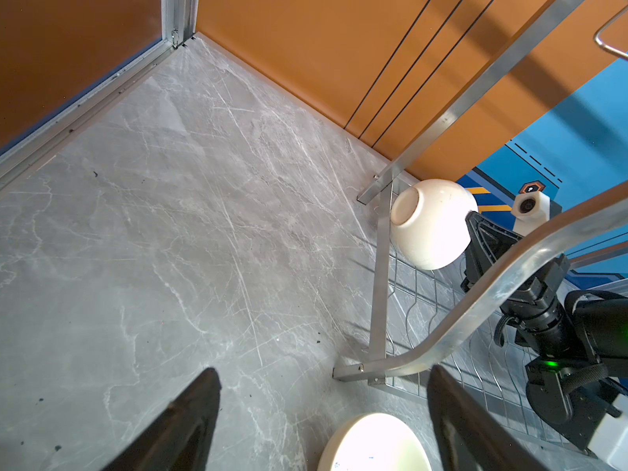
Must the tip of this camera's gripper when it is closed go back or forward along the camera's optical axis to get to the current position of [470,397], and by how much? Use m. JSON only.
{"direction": "back", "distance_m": 0.021}

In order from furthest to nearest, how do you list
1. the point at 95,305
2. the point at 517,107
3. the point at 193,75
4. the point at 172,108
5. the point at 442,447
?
1. the point at 517,107
2. the point at 193,75
3. the point at 172,108
4. the point at 95,305
5. the point at 442,447

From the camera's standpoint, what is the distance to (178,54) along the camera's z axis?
0.410 meters

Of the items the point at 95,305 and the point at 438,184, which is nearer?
the point at 95,305

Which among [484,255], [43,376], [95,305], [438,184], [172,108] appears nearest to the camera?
[43,376]

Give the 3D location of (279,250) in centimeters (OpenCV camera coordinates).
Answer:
(-4.4, 1.8, 34.4)

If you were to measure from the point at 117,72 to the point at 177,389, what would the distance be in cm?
40.7

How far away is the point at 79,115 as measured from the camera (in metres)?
0.325

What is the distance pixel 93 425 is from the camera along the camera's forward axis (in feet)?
0.692

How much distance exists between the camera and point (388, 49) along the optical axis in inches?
16.94

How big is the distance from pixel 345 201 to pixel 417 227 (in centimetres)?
14.3

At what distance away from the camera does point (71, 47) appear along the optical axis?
1.008ft

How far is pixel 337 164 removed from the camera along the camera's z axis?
466 millimetres

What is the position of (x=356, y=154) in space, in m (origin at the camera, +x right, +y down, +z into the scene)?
(0.084, -0.147, 0.507)

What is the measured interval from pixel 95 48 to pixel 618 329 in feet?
2.139

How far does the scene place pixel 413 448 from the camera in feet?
0.828

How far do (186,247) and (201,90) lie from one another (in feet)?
0.790

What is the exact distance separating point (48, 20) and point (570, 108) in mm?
717

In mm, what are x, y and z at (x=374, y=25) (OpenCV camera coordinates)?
(97, -313, 410)

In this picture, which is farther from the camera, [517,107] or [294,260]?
[517,107]

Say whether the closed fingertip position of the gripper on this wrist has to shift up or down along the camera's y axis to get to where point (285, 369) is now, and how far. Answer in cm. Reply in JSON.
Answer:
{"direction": "down", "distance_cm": 8.5}

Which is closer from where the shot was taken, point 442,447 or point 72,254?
point 442,447

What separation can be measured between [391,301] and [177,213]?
0.304m

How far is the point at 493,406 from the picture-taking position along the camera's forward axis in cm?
38.8

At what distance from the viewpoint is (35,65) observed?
279mm

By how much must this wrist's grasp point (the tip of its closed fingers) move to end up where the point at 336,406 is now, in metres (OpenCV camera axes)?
(0.021, 0.127, 0.198)

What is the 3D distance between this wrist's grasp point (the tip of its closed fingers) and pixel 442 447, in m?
0.041
